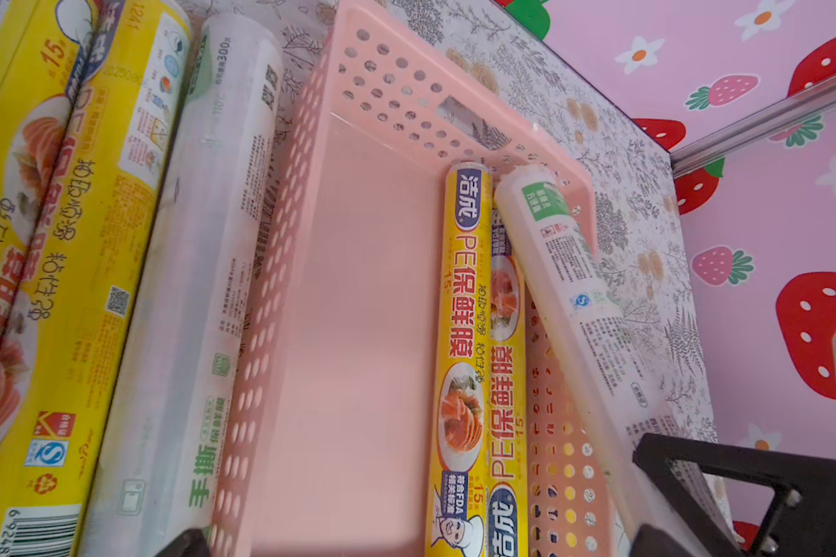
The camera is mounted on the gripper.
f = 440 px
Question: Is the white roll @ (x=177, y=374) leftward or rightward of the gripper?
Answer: left

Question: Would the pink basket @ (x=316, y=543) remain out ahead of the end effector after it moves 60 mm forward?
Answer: yep

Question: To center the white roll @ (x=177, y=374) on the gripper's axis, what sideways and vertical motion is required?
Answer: 110 mm left, then 27 mm down

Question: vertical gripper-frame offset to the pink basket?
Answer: 143 mm down

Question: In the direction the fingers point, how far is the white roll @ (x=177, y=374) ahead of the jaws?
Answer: about 94 mm

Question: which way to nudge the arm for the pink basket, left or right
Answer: left

